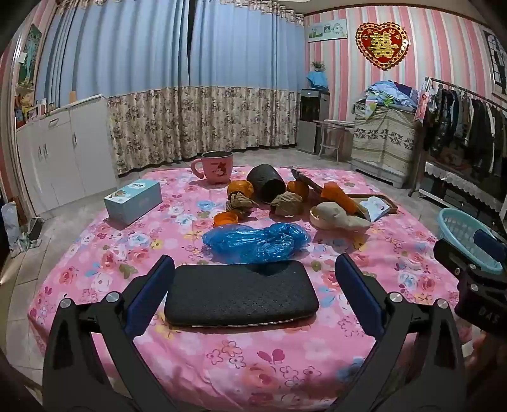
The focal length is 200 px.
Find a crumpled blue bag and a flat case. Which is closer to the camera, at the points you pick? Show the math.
Crumpled blue bag: pixel (257, 242), depth ≈ 23.0 cm
Flat case: pixel (241, 293), depth ≈ 17.7 cm
Comparison: 17.7 < 23.0
Closer to the camera: flat case
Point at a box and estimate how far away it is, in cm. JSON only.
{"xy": [133, 201], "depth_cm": 30.7}
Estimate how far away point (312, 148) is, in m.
2.81
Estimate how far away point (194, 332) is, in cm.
14.4
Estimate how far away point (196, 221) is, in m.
0.33
